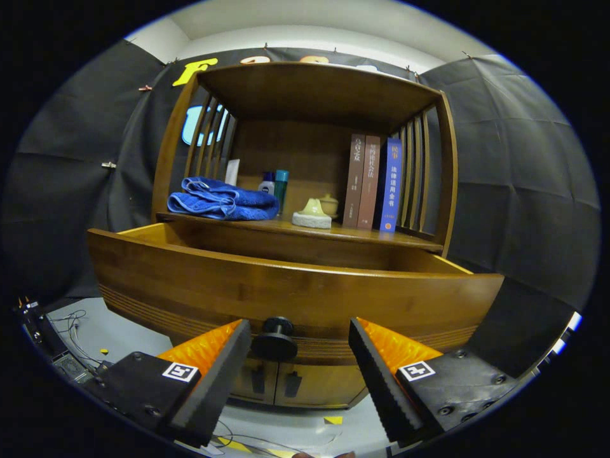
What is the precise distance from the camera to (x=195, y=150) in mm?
406

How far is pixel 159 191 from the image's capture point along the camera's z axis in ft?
1.04

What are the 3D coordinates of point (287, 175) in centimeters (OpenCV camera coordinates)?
(-4.8, -17.2, 56.2)

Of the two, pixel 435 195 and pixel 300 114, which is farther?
pixel 435 195

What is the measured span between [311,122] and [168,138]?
0.48 metres

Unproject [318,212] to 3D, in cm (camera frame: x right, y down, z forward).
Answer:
(2.5, -3.4, 38.1)

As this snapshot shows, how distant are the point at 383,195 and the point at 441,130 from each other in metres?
0.24

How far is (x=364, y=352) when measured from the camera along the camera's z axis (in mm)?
96

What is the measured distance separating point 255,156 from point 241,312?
1.984 feet

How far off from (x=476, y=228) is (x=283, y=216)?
82.0 centimetres

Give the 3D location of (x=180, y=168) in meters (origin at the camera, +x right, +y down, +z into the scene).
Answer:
(-0.627, -0.357, 0.884)

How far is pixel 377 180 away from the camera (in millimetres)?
482

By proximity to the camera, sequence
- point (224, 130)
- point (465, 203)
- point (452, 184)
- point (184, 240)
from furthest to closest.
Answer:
point (465, 203)
point (224, 130)
point (184, 240)
point (452, 184)

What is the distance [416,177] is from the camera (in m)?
0.45

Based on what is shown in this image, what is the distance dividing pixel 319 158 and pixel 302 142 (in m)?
0.09

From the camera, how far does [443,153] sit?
31.5cm

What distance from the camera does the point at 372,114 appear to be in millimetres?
491

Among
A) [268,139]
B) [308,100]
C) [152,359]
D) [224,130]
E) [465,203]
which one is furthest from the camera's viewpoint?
[465,203]

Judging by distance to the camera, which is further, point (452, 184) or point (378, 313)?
point (452, 184)

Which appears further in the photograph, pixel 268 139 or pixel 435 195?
pixel 435 195

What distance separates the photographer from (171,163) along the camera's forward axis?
0.33 metres

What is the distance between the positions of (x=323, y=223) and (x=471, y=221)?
0.78 metres

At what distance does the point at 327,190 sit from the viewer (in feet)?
2.11
